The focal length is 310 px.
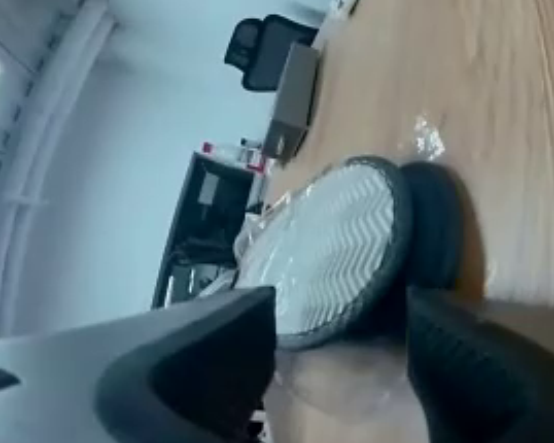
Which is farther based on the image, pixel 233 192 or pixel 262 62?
pixel 233 192

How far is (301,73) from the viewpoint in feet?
1.87

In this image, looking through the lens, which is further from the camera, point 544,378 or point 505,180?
point 505,180

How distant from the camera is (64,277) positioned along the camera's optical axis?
108.12 inches

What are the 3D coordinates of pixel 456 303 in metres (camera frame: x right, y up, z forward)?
(0.048, -0.025, 0.079)

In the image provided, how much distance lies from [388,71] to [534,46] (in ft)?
0.49

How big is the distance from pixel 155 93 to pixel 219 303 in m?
3.18

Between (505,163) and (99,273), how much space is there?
126.69 inches

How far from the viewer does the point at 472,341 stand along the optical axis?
64 mm

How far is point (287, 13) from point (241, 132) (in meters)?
1.36

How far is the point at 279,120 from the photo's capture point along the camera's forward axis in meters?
0.51

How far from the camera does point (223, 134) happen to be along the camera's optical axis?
2.91 meters

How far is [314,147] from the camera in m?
0.44

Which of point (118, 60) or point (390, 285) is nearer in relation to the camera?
point (390, 285)

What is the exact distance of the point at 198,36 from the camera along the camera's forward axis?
2251 mm

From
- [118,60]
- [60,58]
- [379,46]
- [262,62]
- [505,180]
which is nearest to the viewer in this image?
[505,180]

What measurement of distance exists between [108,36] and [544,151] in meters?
3.23

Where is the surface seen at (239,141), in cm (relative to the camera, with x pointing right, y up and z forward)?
(-36.7, 75.1, 293.1)

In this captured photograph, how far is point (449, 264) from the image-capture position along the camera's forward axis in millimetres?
117

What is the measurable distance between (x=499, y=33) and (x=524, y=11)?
0.01m

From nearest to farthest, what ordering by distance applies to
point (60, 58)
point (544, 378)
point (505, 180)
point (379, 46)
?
point (544, 378) → point (505, 180) → point (379, 46) → point (60, 58)

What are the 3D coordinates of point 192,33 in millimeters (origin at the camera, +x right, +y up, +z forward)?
(-742, 1467, 2231)

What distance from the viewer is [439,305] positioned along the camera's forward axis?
8.0 cm
